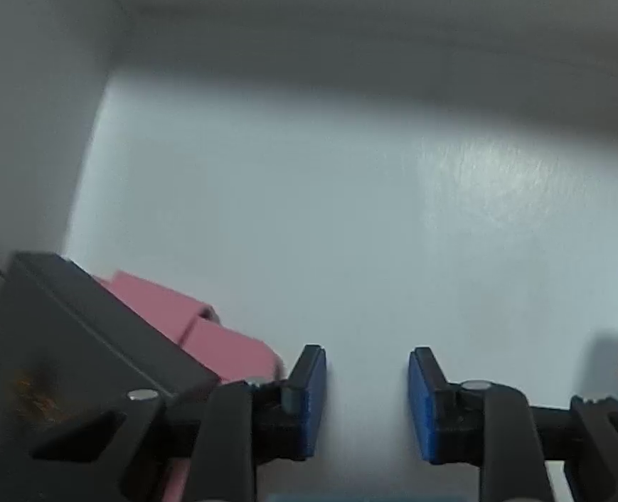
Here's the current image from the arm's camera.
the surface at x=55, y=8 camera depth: 0.178 m
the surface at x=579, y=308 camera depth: 0.165 m
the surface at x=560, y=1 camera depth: 0.140 m
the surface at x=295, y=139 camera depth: 0.197 m
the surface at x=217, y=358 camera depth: 0.176 m
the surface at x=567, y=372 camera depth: 0.164 m
